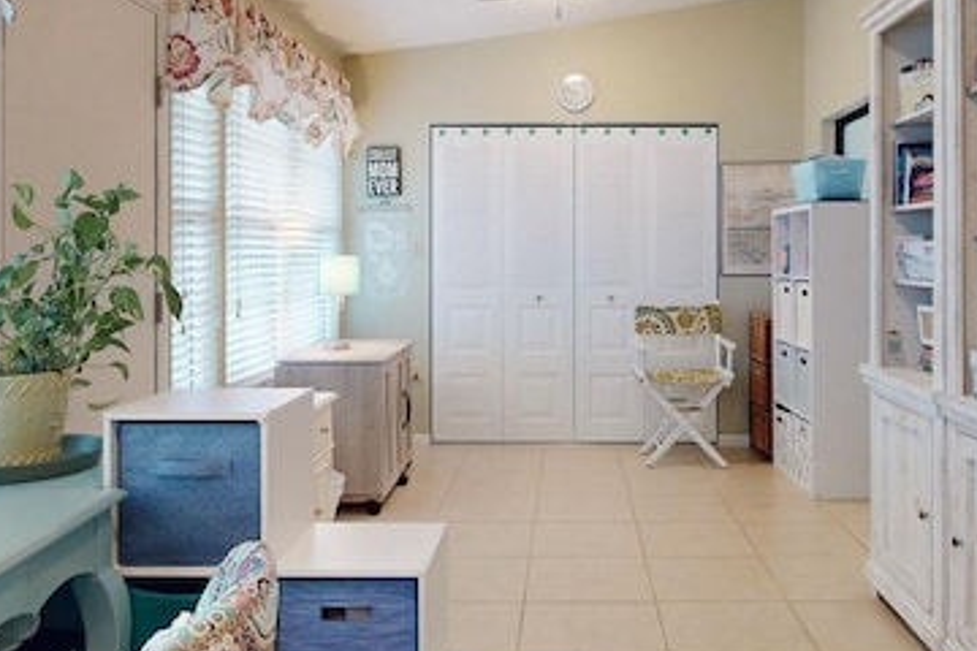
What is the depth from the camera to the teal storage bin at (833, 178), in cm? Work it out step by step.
Edges: (791, 177), (865, 177)
Real size across the view ≈ 39.0 cm
Apparent size = 865 - 791 = 74 px
Focal length ≈ 810 px
Distance = focal length * real size / apparent size = 810 * 39.0 / 74 = 426.9 cm
